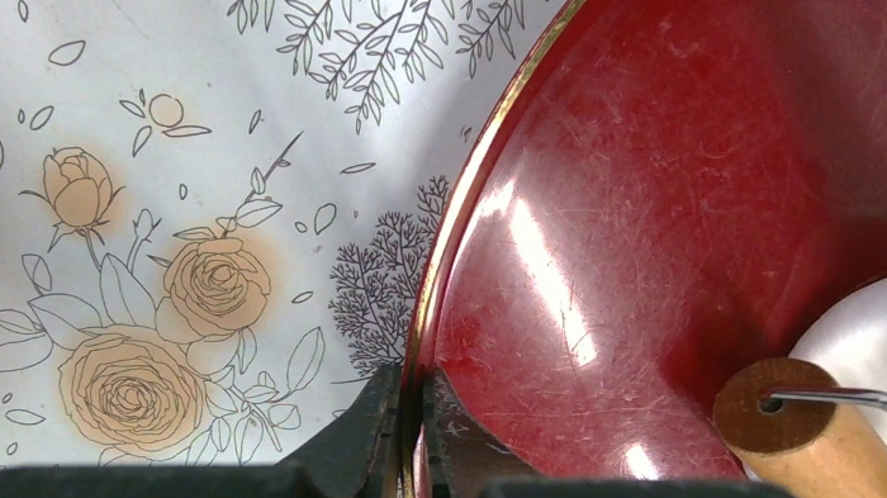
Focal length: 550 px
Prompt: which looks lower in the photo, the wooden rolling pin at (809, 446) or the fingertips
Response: the wooden rolling pin at (809, 446)

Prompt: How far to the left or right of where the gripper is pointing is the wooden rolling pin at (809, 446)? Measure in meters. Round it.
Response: right by 0.09

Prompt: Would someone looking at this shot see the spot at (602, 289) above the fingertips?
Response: yes

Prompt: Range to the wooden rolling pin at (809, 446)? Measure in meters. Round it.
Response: 0.12

